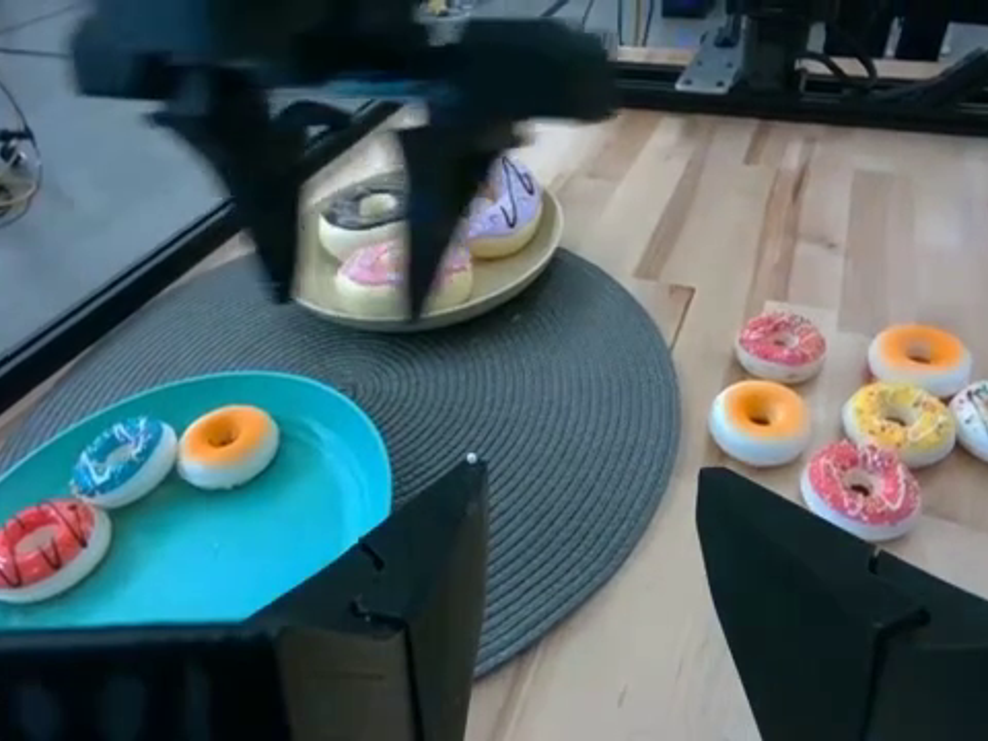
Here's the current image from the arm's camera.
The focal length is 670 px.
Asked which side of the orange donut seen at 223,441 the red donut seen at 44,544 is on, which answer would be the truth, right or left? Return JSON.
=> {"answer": "left"}
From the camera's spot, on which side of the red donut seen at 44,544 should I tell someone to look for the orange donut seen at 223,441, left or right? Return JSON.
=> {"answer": "right"}
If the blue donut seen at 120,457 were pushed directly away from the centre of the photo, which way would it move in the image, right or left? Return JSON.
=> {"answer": "left"}
